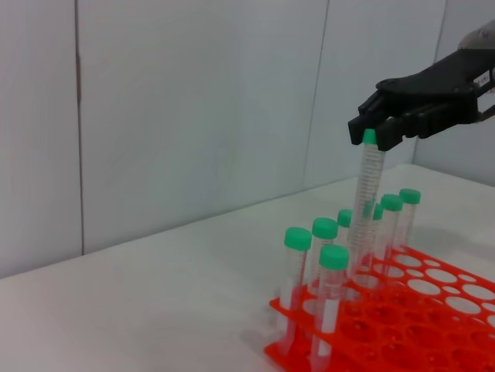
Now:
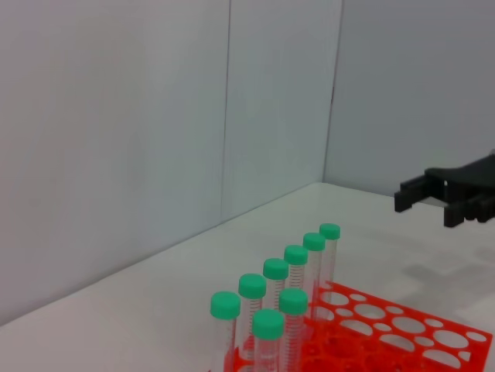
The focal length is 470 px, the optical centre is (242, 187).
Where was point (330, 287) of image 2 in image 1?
[404, 250]
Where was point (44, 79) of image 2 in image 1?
[158, 34]
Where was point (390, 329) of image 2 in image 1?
[458, 293]
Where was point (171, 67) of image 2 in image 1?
[271, 32]
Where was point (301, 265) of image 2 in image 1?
[375, 220]
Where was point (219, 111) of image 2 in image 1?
[312, 80]
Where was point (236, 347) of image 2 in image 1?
[305, 282]
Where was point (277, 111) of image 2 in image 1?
[371, 85]
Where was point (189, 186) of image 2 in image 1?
[277, 149]
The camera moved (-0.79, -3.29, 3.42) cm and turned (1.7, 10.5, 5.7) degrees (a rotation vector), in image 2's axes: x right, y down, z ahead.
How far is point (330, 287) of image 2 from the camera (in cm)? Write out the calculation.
In image 1: (404, 250)
Lens distortion: small
Without the rotation = (404, 250) rotated by (-1.7, -10.5, -5.7) degrees = (319, 250)
Disparity in y = 250 − 287 = -37 px
Pixels from centre = 250 − 187 = 63 px
Depth = (focal length × move down − pixels from centre × move ahead) / disparity = (470 × (-3.29) − 63 × 3.42) / (-37) = (-1546.3 − 215.46) / (-37) = -1761.76 / (-37) = 47.6 cm
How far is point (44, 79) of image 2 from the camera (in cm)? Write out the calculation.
In image 1: (158, 34)
Lens distortion: small
Without the rotation = (158, 34) rotated by (-1.7, -10.5, -5.7) degrees = (51, 55)
Disparity in y = 55 − 79 = -24 px
Pixels from centre = 55 − 187 = -132 px
Depth = (focal length × move down − pixels from centre × move ahead) / disparity = (470 × (-3.29) − (-132) × 3.42) / (-24) = (-1546.3 − (-451.44)) / (-24) = -1094.86 / (-24) = 45.6 cm
